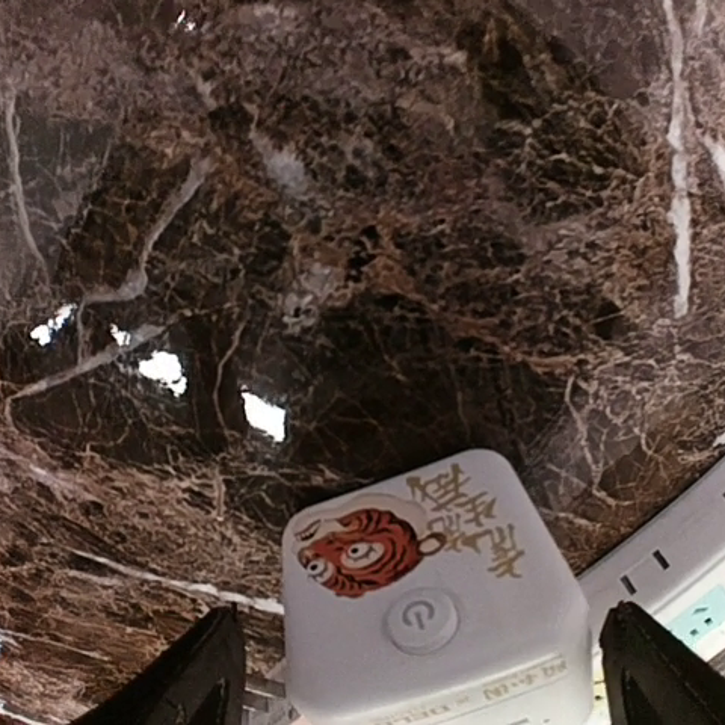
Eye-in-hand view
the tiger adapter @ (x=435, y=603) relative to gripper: right: 1 millimetre, up: 14 millimetres, back: 2 millimetres
